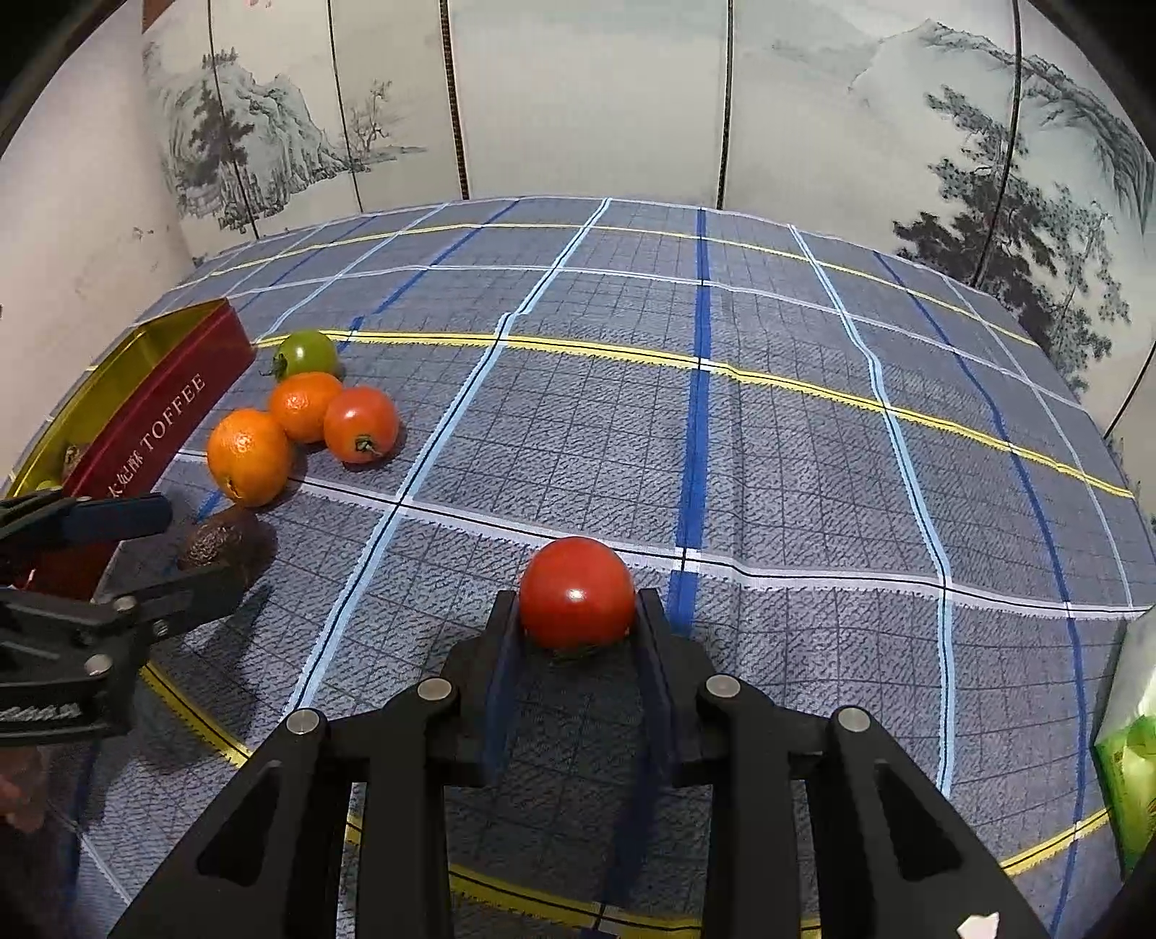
First claim: the green fruit located at <307, 350> is closer to the camera than the red tomato located at <576, 591>. Second claim: the red tomato located at <576, 591> is closer to the camera than the green fruit located at <307, 350>. Which should be accepted, the second claim or the first claim?
1: the second claim
2: the first claim
=> 1: the second claim
A cursor meant for the red tomato located at <576, 591> was placed on the green fruit located at <307, 350> by mistake. Which direction, as seen in this photo, corrects it: right or left?
1: left
2: right
=> 2: right
Does hugging the left side of the frame give more or less clearance from the green fruit located at <307, 350> than hugging the right side?
1: less
2: more
=> 1: less
If you slide a card upward over the picture from the bottom, which of the dark wrinkled fruit located at <230, 536> or the green fruit located at <307, 350> disappears later?
1: the dark wrinkled fruit
2: the green fruit
=> 2: the green fruit
After a horizontal flip of the picture, which one should I tell a viewer is the leftmost, the red tomato located at <576, 591> or the dark wrinkled fruit located at <230, 536>?
1: the dark wrinkled fruit
2: the red tomato
=> 2: the red tomato
If the rule is 'grab the green fruit located at <307, 350> unless it is closer to the camera than the red tomato located at <576, 591>', should the green fruit located at <307, 350> be grabbed?
1: no
2: yes
=> 2: yes
